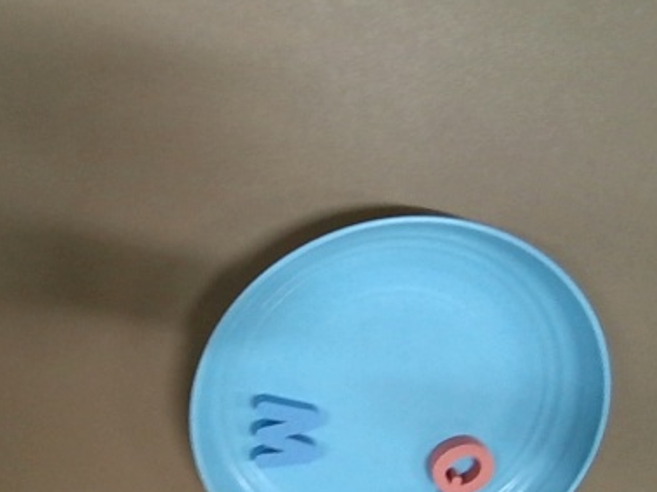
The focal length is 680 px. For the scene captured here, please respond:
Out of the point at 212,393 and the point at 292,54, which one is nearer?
the point at 292,54

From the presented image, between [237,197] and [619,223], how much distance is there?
17.8 centimetres

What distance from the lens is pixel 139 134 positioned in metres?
0.287

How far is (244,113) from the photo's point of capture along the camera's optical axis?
291 mm

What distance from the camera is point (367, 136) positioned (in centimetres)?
30.2

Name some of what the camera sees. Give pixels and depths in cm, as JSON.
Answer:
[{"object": "blue plate", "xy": [419, 339], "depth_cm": 32.8}]

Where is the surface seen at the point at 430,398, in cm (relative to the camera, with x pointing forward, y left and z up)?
(33.8, -5.0, -7.6)

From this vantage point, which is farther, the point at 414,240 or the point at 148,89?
the point at 414,240

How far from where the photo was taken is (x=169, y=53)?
28.0 centimetres

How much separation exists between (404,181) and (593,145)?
86 mm

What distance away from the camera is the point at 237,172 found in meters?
0.297

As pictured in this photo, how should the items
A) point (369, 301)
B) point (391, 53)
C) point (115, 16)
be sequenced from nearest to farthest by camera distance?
point (115, 16), point (391, 53), point (369, 301)

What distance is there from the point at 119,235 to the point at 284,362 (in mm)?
98

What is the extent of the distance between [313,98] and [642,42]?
5.58 inches

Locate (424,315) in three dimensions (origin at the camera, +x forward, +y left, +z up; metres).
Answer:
(0.325, -0.045, -0.033)

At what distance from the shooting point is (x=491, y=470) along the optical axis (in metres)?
0.346

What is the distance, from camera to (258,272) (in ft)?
1.019

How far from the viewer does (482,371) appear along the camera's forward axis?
0.337 metres
